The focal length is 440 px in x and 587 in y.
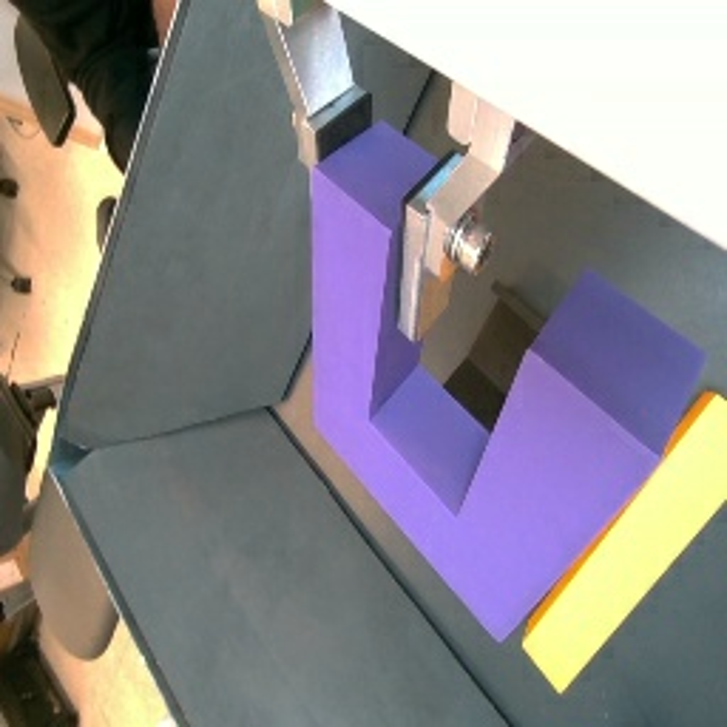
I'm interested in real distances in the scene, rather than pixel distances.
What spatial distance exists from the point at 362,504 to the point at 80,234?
205.6 centimetres

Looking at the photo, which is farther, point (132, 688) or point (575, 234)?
point (132, 688)

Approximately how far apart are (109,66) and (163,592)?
0.581 meters

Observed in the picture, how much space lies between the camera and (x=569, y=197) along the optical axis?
0.365m

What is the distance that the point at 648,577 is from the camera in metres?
0.312

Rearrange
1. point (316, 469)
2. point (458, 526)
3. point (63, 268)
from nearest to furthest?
point (458, 526)
point (316, 469)
point (63, 268)

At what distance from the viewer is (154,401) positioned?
47.9 cm

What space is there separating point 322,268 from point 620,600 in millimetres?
312

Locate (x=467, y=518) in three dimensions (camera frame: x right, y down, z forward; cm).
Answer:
(3.6, 3.8, 14.4)

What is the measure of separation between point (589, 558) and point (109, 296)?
0.461m

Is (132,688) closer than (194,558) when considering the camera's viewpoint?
No

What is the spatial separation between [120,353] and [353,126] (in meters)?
0.408

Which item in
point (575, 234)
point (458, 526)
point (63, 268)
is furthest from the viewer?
point (63, 268)

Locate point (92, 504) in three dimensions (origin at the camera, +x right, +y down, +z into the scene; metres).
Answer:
(-0.275, 0.110, 0.459)

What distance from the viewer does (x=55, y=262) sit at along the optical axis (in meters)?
2.104

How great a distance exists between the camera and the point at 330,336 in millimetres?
157

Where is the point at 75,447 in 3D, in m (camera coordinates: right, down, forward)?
(-0.312, 0.070, 0.490)

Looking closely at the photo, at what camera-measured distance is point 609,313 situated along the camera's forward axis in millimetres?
104

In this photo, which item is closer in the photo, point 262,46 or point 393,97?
point 262,46

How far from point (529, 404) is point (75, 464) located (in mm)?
522

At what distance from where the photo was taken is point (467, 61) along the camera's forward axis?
7.2 centimetres

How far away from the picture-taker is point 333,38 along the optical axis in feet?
0.399

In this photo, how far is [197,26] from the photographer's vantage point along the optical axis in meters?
0.375
